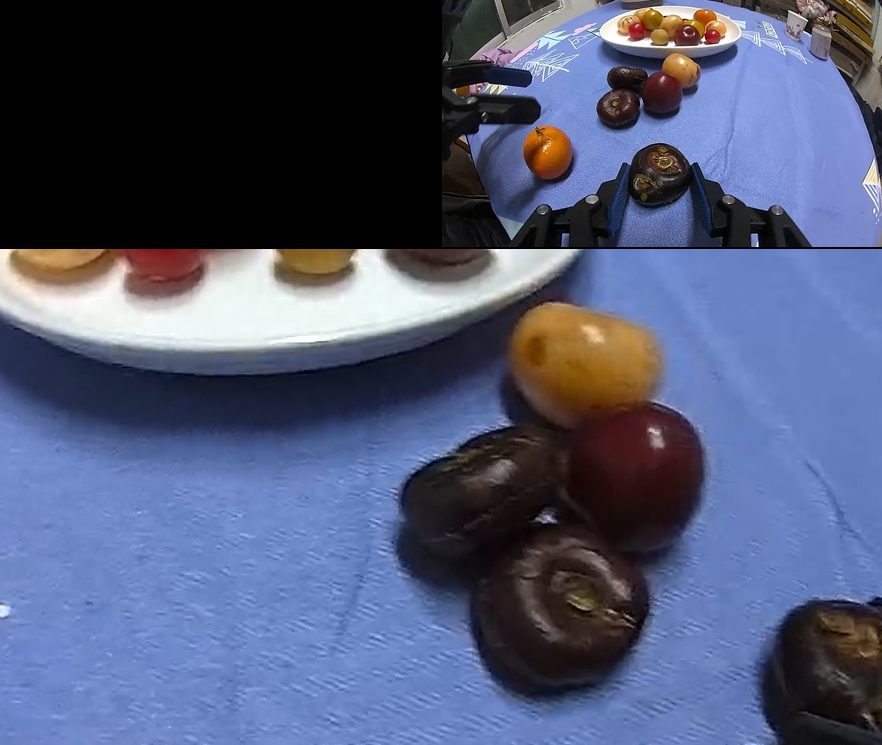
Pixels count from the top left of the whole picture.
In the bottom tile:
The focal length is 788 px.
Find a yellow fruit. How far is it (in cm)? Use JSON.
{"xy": [582, 361], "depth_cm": 21.5}
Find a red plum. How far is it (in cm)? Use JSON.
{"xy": [637, 476], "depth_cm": 19.7}
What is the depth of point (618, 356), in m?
0.216
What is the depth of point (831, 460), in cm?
25.3
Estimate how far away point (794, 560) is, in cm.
22.6
